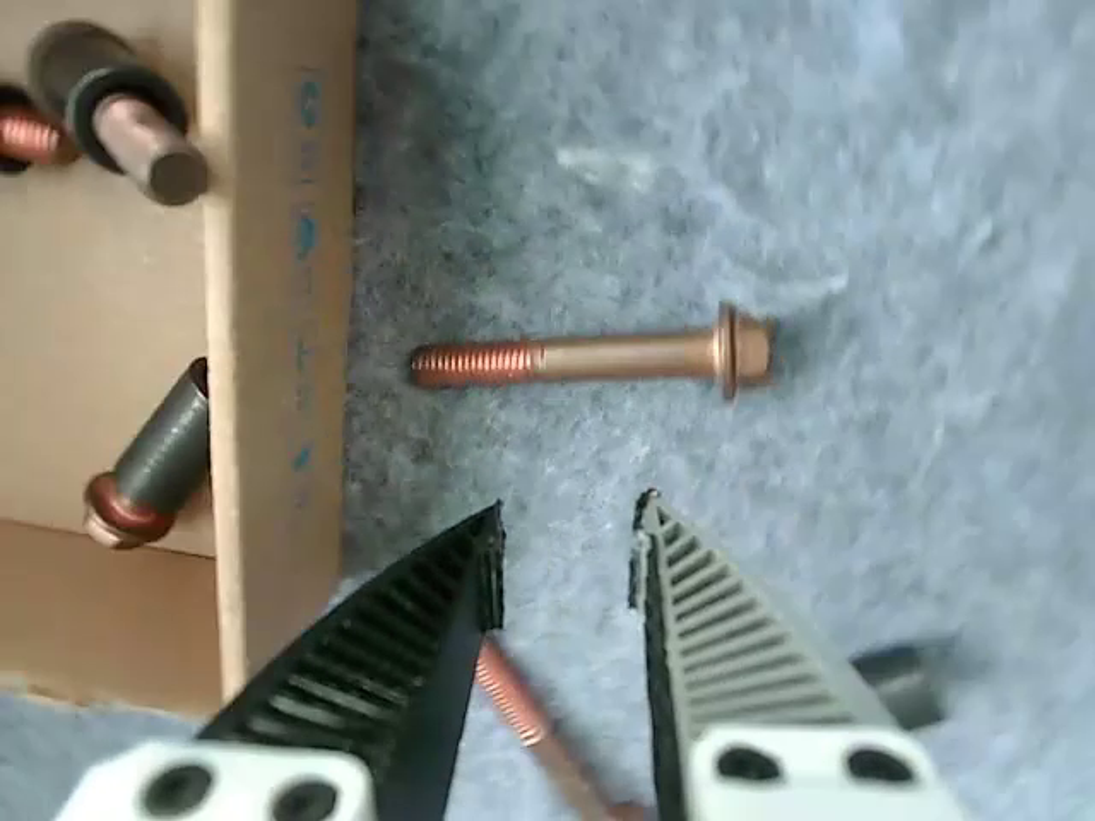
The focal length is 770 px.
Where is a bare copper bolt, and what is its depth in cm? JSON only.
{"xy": [728, 354], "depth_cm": 14.8}
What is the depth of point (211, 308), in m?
0.12
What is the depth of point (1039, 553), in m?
0.17
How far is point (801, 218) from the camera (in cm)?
15.2
